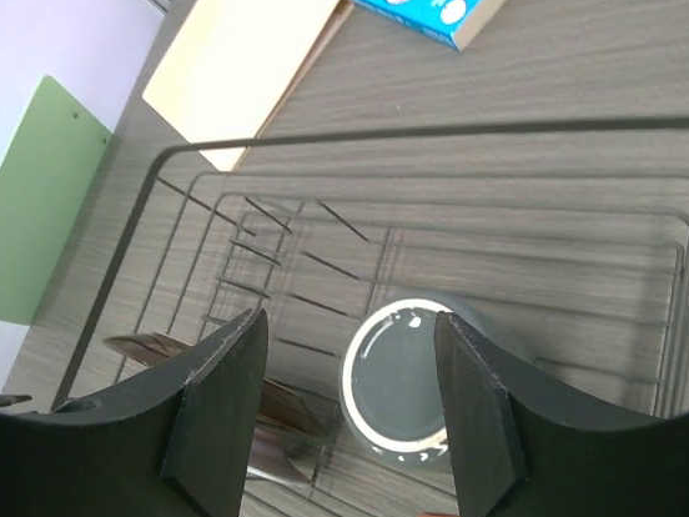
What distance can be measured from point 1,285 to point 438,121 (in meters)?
0.575

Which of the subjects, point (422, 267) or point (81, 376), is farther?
point (81, 376)

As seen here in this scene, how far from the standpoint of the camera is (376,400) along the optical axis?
229 mm

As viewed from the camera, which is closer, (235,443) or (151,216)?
(235,443)

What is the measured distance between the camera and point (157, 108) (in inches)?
27.47

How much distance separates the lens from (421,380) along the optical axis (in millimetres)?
221

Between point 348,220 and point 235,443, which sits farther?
point 348,220

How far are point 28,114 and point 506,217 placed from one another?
0.575 metres

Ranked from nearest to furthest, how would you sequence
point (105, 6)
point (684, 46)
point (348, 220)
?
point (684, 46), point (348, 220), point (105, 6)

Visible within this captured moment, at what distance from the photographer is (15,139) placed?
58.9 cm

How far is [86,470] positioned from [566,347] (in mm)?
292

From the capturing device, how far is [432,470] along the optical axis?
214 millimetres

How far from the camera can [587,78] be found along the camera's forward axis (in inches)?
13.68

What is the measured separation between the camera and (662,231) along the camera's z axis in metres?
0.285

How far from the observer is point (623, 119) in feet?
1.057

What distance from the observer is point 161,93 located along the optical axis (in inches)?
27.79

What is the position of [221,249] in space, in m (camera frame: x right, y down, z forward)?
(-0.127, -0.010, 0.511)

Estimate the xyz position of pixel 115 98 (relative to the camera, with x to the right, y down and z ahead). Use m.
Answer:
(-0.361, -0.253, 0.779)

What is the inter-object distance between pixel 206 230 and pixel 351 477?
30.7 cm

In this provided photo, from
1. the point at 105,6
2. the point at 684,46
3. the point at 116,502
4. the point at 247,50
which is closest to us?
the point at 116,502

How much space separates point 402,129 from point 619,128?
0.570 feet

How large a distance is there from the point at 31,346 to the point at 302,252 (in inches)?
18.45

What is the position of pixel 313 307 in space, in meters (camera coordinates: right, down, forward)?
(-0.026, 0.042, 0.415)
